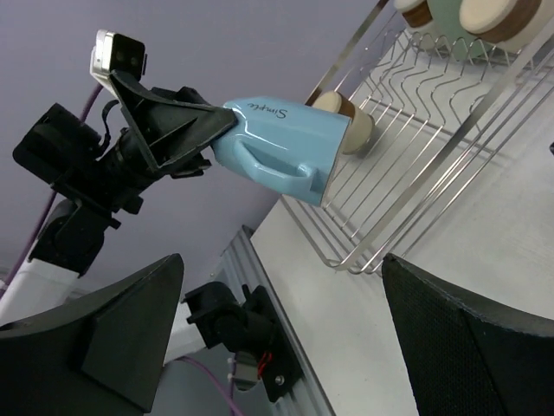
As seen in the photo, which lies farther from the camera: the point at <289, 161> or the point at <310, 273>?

The point at <310, 273>, it's more distant.

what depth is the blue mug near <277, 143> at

I'd say 10.6 inches.

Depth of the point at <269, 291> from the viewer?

That's 24.2 inches.

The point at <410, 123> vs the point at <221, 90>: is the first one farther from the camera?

no

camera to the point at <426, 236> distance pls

I'd estimate 16.9 inches.

